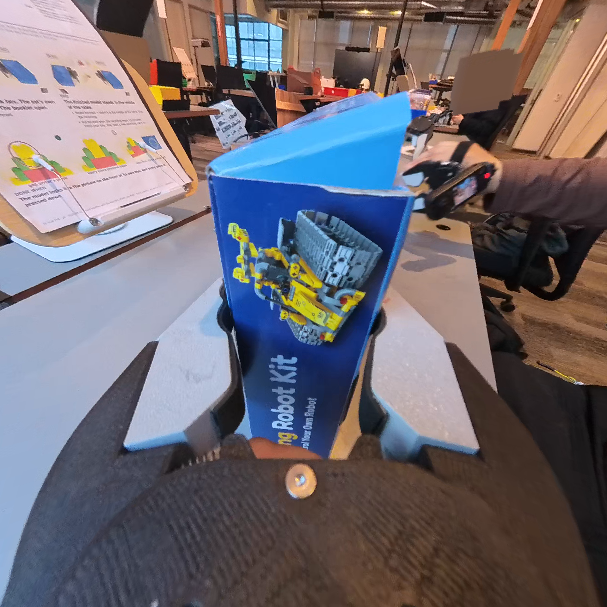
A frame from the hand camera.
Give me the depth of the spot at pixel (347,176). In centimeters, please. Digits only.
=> 6.9
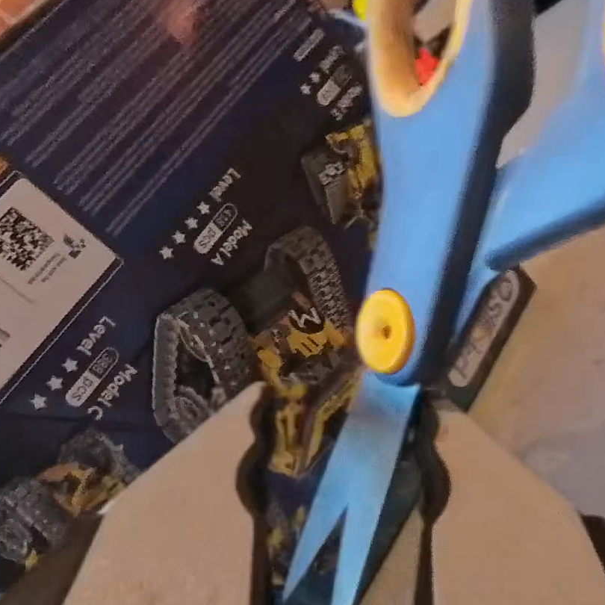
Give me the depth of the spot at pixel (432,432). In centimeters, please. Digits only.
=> 11.2
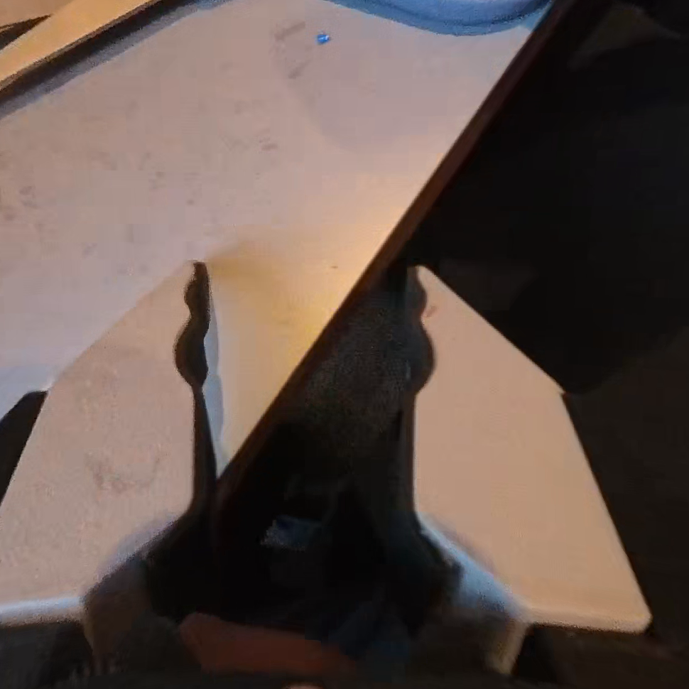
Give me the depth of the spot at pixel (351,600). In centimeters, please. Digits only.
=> 23.2
